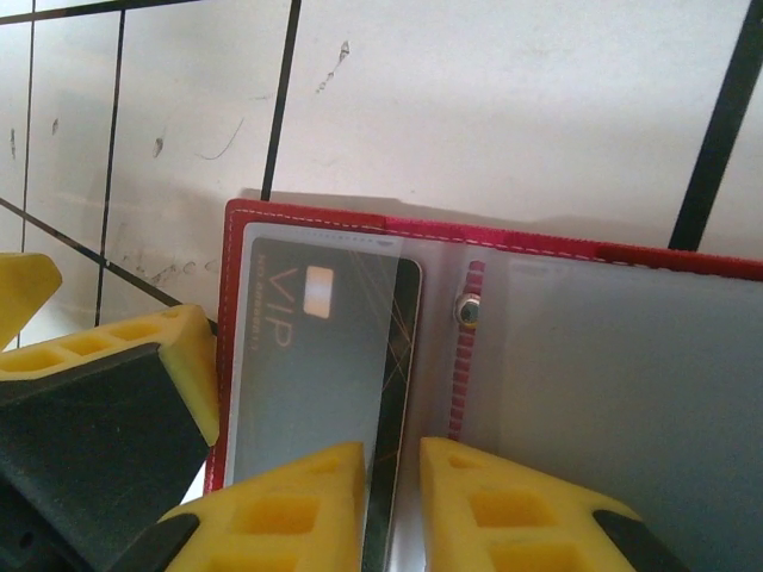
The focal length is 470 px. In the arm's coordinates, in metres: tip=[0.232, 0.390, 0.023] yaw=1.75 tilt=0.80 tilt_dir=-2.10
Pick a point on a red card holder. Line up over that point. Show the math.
Red card holder: at (572, 255)
Where the gripper would land: (405, 458)
Gap right in the picture ≈ 0.033 m
Gap up in the picture ≈ 0.039 m
Picture right, in the arm's axes = (cos(yaw), sin(yaw)) = (cos(1.75), sin(1.75)) = (-0.178, 0.984)
Picture up, in the arm's axes = (-sin(yaw), cos(yaw)) = (-0.984, -0.178)
Move = gap right × picture right + gap up × picture up = 0.033 × (-0.178, 0.984) + 0.039 × (-0.984, -0.178) = (-0.044, 0.026) m
Target = tip + move = (0.232, 0.390) + (-0.044, 0.026) = (0.188, 0.416) m
Length of the move = √((-0.044)² + 0.026²) = 0.051 m
Lined up before the move (within 0.02 m)? 0.051 ≥ 0.02, so no
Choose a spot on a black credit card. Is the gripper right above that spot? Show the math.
Black credit card: at (323, 359)
Where the gripper would land: (405, 458)
Gap right in the picture ≈ -0.021 m
Gap up in the picture ≈ 0.019 m
Picture right, in the arm's axes = (cos(yaw), sin(yaw)) = (cos(1.75), sin(1.75)) = (-0.178, 0.984)
Picture up, in the arm's axes = (-sin(yaw), cos(yaw)) = (-0.984, -0.178)
Move = gap right × picture right + gap up × picture up = -0.021 × (-0.178, 0.984) + 0.019 × (-0.984, -0.178) = (-0.015, -0.024) m
Target = tip + move = (0.232, 0.390) + (-0.015, -0.024) = (0.217, 0.366) m
Length of the move = √((-0.015)² + (-0.024)²) = 0.028 m
Lined up (within 0.02 m)? 0.028 ≥ 0.02, so no
